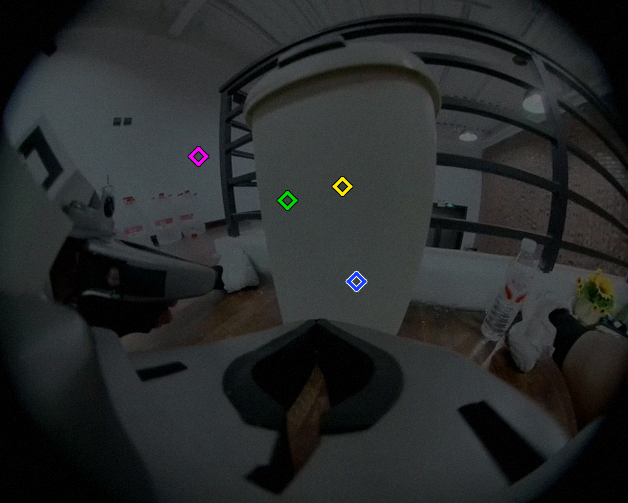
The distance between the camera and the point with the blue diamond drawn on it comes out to 0.140 m.
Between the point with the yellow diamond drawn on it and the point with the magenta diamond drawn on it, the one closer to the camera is the point with the yellow diamond drawn on it.
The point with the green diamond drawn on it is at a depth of 0.137 m.
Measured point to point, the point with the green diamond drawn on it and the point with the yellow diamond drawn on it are 0.055 m apart.
